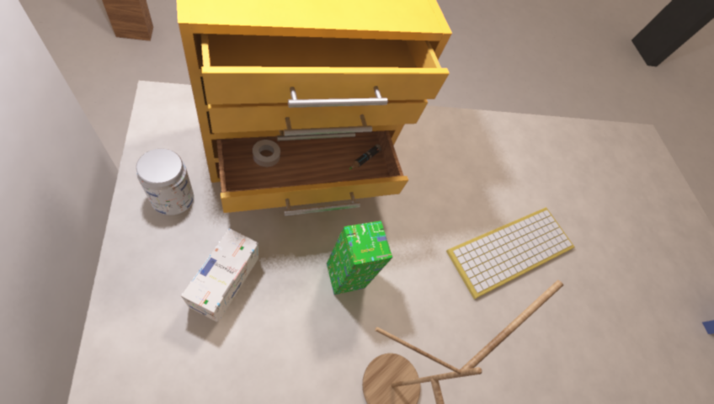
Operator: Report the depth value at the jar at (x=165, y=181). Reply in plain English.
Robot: Depth: 70.7 cm.
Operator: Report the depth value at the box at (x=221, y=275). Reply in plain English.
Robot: Depth: 69.1 cm.
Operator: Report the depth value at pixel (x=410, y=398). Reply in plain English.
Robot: Depth: 73.8 cm.
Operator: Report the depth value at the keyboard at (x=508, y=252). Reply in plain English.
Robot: Depth: 95.2 cm.
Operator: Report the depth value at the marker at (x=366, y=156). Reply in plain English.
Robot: Depth: 86.3 cm.
